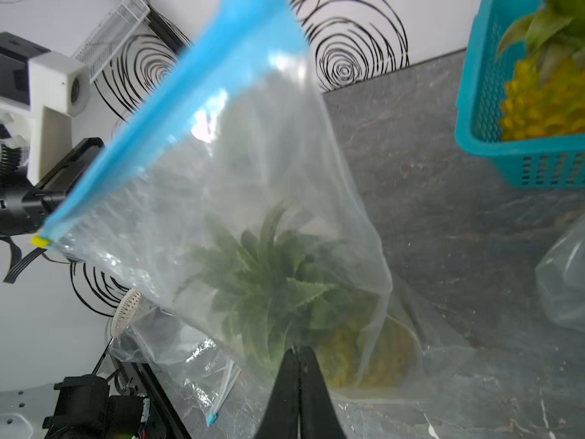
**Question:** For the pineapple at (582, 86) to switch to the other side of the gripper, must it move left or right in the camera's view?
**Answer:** left

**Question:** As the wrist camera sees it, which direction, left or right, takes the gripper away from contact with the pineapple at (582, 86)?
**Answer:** left

